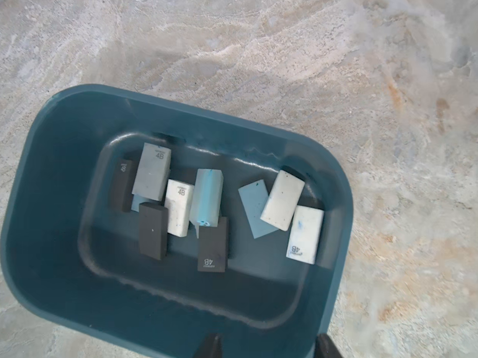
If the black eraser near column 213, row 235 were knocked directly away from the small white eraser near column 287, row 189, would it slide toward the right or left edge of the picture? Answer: left
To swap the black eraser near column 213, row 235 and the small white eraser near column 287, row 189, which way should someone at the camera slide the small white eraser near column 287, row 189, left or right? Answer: left
